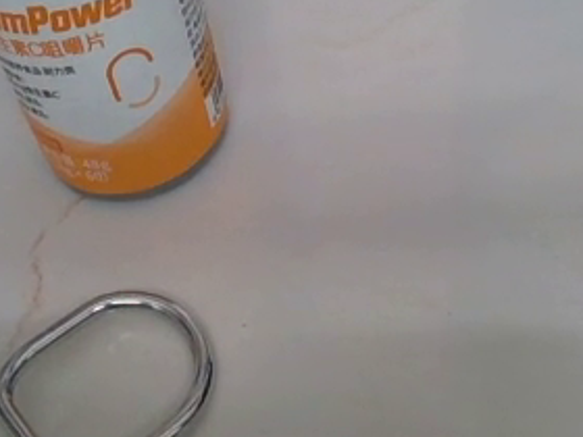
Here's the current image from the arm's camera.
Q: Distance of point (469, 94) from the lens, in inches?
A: ~8.9 in
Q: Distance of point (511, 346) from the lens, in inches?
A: ~7.0 in
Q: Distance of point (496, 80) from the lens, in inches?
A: ~9.0 in
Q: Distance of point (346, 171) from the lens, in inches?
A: ~8.4 in
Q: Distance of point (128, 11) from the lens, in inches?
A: ~6.8 in
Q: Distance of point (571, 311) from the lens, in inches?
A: ~7.2 in
